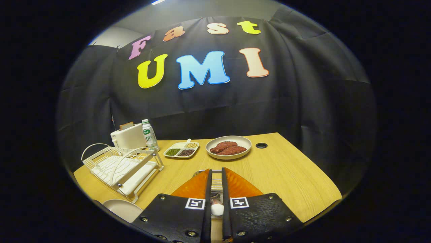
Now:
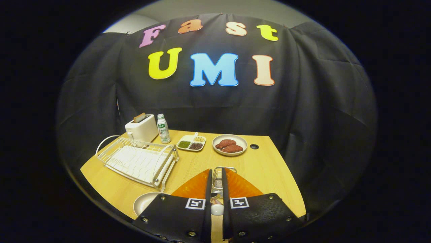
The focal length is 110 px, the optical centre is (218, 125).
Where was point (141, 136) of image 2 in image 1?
[125, 143]
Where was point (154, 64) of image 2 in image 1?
[143, 74]
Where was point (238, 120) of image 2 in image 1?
[238, 121]
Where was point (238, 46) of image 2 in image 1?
[222, 43]
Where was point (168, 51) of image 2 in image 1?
[155, 59]
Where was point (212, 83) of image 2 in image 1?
[201, 83]
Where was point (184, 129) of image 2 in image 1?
[178, 138]
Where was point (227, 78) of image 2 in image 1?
[217, 75]
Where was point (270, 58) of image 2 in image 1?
[257, 50]
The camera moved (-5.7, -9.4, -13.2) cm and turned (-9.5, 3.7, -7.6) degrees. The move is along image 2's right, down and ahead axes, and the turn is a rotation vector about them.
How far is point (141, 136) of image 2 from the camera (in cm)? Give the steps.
In image 1: (125, 143)
Lens distortion: too large to triangulate
Depth ≈ 51.0 cm
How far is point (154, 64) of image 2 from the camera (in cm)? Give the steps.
In image 1: (143, 74)
Lens distortion: too large to triangulate
Depth ≈ 64.5 cm
